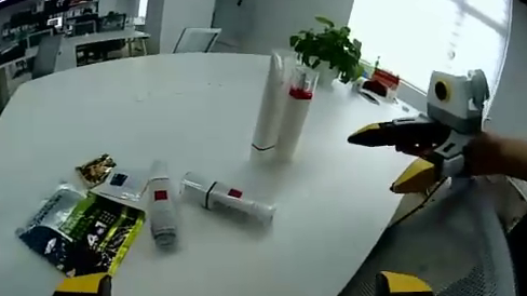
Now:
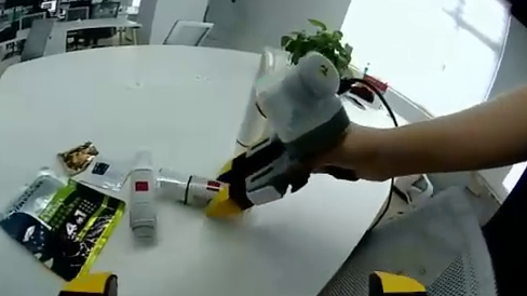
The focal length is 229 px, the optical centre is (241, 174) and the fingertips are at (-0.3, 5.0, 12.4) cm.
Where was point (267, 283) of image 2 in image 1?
[290, 285]
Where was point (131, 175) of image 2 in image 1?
[149, 185]
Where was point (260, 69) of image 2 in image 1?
[270, 72]
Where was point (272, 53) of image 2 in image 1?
[281, 55]
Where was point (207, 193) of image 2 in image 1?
[228, 200]
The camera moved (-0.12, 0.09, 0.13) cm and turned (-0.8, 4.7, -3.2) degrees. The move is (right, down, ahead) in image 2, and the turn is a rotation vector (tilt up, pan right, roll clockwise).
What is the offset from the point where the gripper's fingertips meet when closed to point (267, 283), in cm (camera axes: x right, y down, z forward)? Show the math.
In image 1: (290, 285)
Lens distortion: too large to triangulate
Depth ≈ 22.5 cm
Right of the camera ≈ 2.7 cm
Down from the camera ≈ 11.7 cm
Offset = (right, down, depth) − fingertips = (2.7, 11.7, 22.5) − (-0.3, 5.0, 12.4) = (3.0, 6.7, 10.1) cm
Between the fingers? no
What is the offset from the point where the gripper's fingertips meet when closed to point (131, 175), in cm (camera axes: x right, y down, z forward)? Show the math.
In image 1: (149, 185)
Lens distortion: small
Without the rotation = (149, 185) rotated by (0.8, -4.7, 3.2) degrees = (126, 176)
Disparity in x = 126 − 131 = -5 px, too small to triangulate
Depth ≈ 25.6 cm
Right of the camera ≈ -13.5 cm
Down from the camera ≈ 0.2 cm
Offset = (right, down, depth) − fingertips = (-13.5, 0.2, 25.6) − (-0.3, 5.0, 12.4) = (-13.2, -4.8, 13.2) cm
Between the fingers? no
